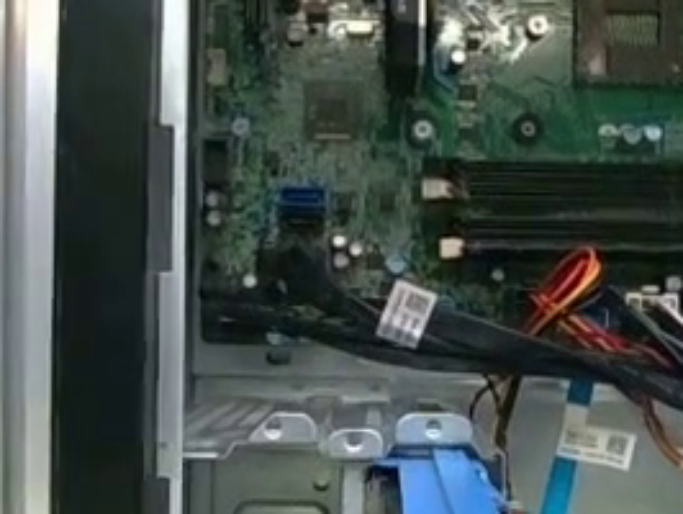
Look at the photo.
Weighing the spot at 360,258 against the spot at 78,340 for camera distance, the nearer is the spot at 78,340.
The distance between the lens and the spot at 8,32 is 39.9 cm.
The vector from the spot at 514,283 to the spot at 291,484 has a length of 11.2 cm.
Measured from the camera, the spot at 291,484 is 38.2 cm away.
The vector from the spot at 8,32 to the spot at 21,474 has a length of 16.9 cm.
